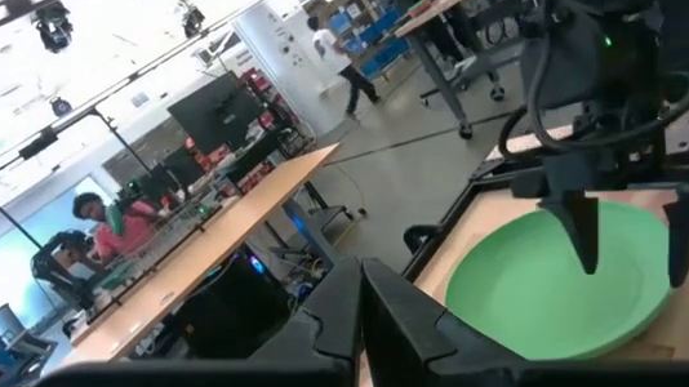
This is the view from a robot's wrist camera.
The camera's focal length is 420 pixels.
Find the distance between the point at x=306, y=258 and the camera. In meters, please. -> Depth: 3.091 m.
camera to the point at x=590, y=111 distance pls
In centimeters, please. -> 36.4 cm or so.
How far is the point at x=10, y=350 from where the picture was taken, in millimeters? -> Somewhere near 3832 mm.
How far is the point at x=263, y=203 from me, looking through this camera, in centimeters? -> 213.3 cm, roughly.
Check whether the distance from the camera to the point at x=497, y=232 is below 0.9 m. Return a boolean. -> true
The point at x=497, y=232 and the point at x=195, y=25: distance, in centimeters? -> 460.6 cm or so.
